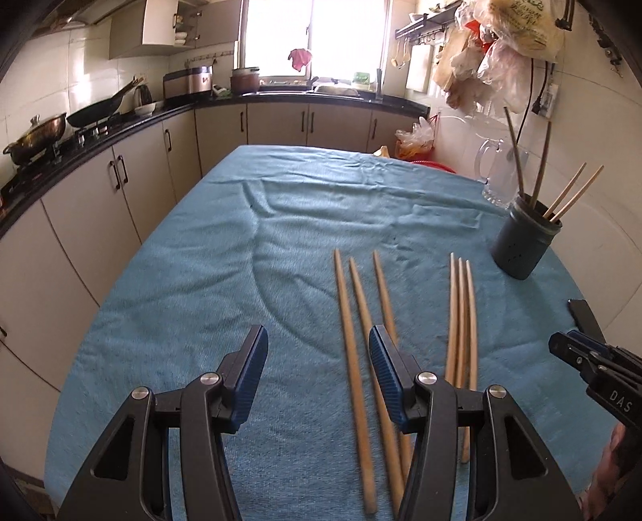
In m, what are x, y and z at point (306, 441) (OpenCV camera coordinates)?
(-0.008, 0.110, 0.126)

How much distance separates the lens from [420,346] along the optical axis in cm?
18.6

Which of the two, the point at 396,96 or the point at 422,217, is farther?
the point at 396,96

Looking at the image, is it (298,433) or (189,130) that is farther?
(189,130)

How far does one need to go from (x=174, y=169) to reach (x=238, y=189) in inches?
44.83

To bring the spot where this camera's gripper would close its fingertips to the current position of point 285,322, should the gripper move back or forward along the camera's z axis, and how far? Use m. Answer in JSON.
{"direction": "forward", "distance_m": 0.063}

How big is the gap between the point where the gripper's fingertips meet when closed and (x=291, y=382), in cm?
5.6

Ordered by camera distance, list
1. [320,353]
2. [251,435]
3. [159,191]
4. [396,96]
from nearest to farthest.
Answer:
1. [251,435]
2. [320,353]
3. [159,191]
4. [396,96]

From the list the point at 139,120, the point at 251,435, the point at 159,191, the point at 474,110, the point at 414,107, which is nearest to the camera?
the point at 251,435

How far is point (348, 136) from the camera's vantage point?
1.32 metres

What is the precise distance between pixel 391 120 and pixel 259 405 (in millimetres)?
1526

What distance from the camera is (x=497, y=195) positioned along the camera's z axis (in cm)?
44.6

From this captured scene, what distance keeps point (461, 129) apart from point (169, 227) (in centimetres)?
117.1

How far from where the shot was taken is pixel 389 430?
0.13 m

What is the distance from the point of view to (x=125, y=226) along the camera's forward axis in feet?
2.67

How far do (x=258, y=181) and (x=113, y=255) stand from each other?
0.85 m

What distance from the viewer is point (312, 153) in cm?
51.1

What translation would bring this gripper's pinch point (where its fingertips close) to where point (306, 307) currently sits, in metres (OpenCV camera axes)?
(-0.010, -0.001, 0.077)

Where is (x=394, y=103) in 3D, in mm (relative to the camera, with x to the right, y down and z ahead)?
(501, -1092, 1327)

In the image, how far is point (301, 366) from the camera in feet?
0.55

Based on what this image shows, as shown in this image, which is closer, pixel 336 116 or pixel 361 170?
pixel 361 170

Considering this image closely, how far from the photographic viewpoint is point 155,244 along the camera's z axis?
0.800ft

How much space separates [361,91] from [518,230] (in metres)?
1.84

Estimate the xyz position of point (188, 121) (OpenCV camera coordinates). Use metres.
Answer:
(-0.790, -0.882, 1.144)

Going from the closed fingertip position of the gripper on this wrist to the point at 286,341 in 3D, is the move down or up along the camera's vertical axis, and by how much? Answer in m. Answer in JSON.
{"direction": "down", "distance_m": 0.022}

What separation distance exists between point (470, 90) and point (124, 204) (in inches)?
60.74

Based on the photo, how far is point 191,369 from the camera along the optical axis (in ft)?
0.50
